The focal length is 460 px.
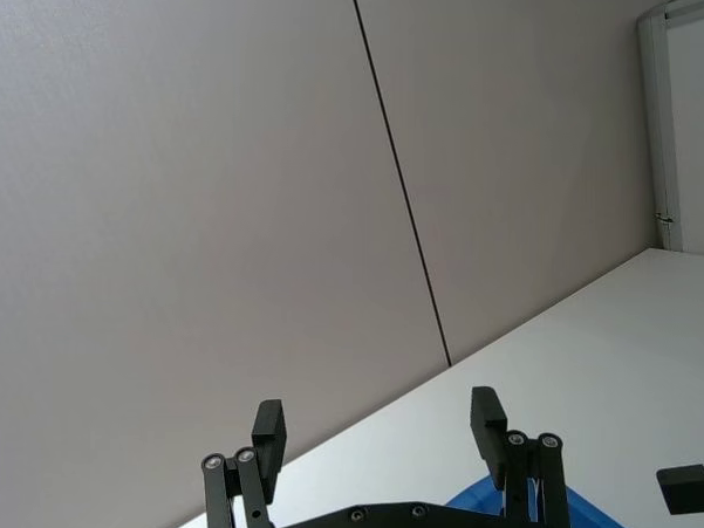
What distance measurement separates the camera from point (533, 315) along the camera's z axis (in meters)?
0.670

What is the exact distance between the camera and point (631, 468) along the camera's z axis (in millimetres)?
395

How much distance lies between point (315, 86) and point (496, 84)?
0.240 m

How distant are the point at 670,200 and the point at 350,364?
55.6cm

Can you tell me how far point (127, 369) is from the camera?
0.437m

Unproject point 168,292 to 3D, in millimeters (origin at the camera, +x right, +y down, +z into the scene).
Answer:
(-176, 27, 443)

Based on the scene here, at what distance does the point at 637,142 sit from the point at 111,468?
2.668 ft

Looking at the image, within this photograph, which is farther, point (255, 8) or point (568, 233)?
point (568, 233)

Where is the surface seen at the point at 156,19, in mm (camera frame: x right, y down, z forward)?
(-173, -216, 400)

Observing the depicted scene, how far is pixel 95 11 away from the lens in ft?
1.245

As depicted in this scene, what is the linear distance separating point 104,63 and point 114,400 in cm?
30.4

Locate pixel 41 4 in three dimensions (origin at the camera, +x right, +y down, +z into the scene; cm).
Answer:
(-24.9, -20.8, 36.3)

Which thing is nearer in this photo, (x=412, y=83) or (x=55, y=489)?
(x=55, y=489)

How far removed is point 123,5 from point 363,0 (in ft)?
0.768

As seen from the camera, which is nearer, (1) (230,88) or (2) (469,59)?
(1) (230,88)

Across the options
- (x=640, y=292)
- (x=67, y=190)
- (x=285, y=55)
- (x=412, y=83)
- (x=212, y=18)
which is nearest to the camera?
(x=67, y=190)

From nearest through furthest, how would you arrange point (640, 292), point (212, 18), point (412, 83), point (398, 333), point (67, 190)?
point (67, 190) < point (212, 18) < point (412, 83) < point (398, 333) < point (640, 292)

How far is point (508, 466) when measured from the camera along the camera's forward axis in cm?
15.4

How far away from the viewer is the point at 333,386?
21.34 inches

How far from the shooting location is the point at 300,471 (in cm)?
50.3

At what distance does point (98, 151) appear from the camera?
0.398 metres

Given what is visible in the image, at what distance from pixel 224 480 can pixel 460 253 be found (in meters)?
0.482

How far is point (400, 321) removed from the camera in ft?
1.863
